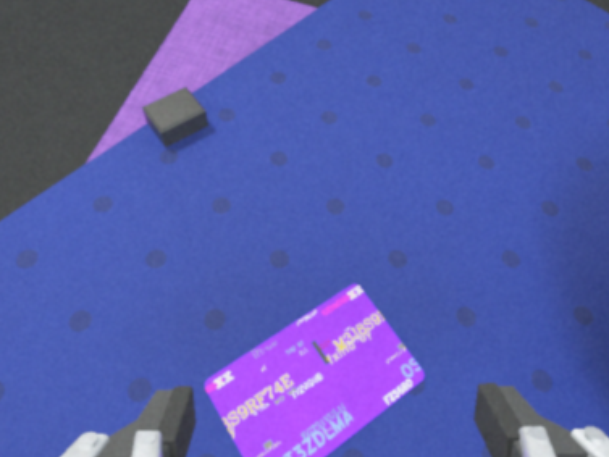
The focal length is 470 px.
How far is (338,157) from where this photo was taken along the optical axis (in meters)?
0.270

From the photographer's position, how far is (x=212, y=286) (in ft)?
0.758

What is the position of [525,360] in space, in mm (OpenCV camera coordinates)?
(105, 63, 227)

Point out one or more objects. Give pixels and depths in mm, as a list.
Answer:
- block [175, 117]: 254 mm
- card [312, 388]: 214 mm

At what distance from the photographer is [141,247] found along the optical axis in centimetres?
23.7

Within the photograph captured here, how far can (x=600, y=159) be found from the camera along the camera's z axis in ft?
0.933

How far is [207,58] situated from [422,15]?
15.5 centimetres

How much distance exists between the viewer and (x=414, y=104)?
0.958 ft

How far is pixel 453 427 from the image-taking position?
212mm

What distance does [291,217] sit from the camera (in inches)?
9.88

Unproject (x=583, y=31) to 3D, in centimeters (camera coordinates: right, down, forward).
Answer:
(20.2, -14.3, 33.4)

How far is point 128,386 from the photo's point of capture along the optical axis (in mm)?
209
